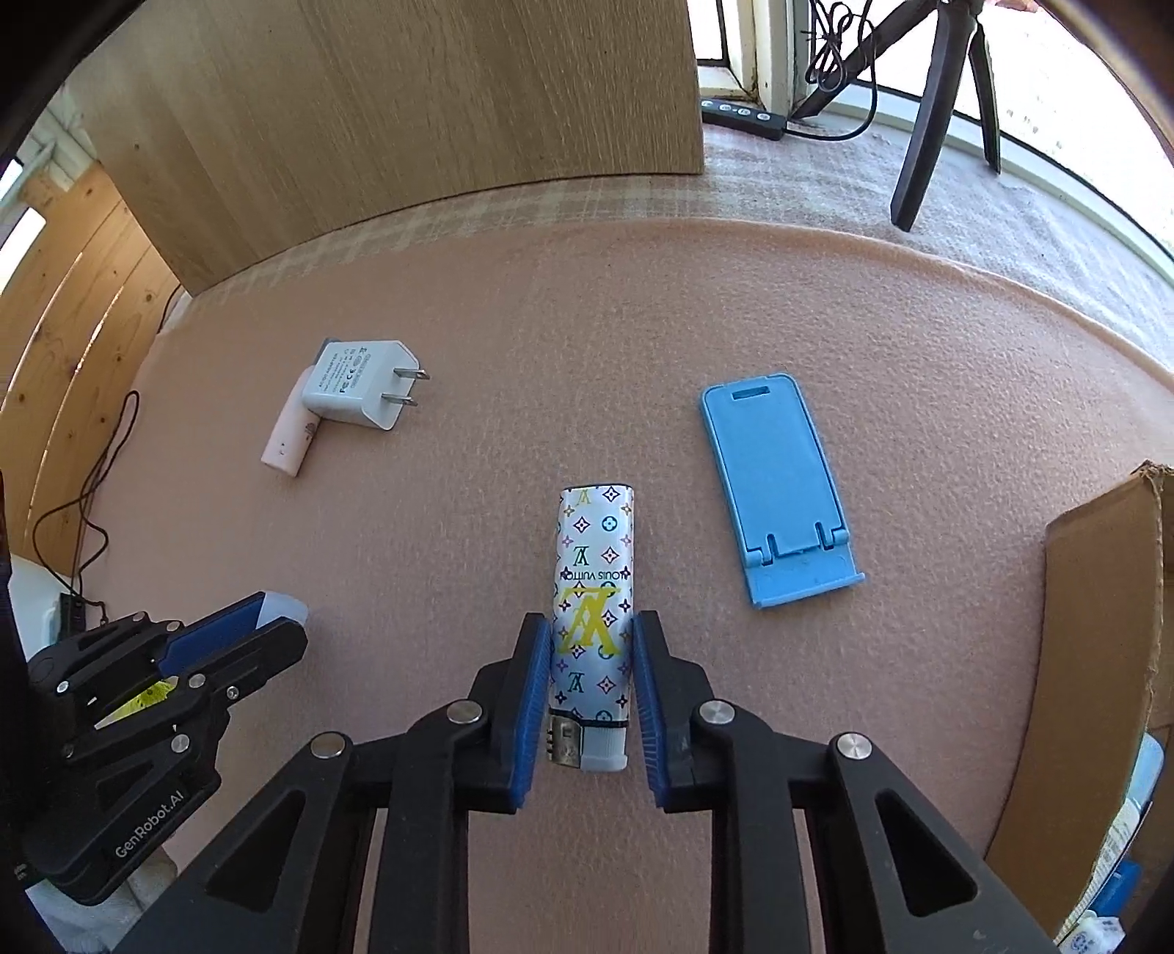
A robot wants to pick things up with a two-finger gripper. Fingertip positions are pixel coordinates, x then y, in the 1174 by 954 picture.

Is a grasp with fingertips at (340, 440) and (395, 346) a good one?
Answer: Yes

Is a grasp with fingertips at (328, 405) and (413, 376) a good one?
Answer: No

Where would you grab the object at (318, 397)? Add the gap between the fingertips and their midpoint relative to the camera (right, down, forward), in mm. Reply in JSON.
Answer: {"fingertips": [[329, 449], [409, 340]], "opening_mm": 62, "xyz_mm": [-100, -53, 183]}

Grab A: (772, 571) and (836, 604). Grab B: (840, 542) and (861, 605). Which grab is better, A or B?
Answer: B

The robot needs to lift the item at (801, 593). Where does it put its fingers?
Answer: [[806, 529], [826, 641]]

